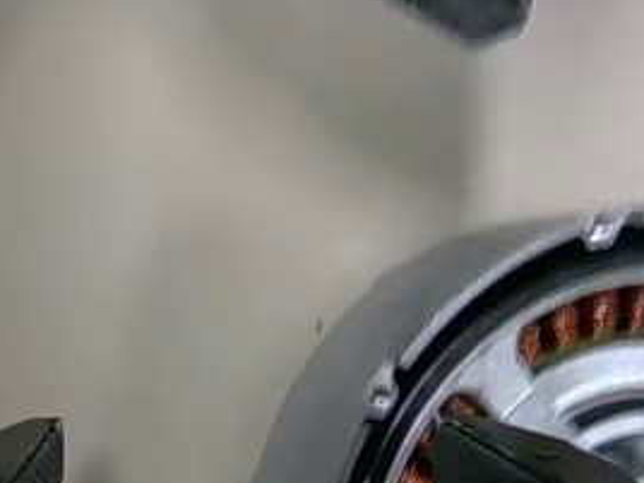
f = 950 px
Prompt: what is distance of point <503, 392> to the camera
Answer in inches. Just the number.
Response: 5.0

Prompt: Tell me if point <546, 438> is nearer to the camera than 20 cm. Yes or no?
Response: Yes.

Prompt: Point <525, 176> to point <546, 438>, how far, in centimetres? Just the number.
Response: 6.6

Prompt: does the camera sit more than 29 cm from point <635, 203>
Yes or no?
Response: No.

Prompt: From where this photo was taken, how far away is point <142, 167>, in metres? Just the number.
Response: 0.129

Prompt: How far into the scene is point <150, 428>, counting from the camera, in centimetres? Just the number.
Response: 12.7

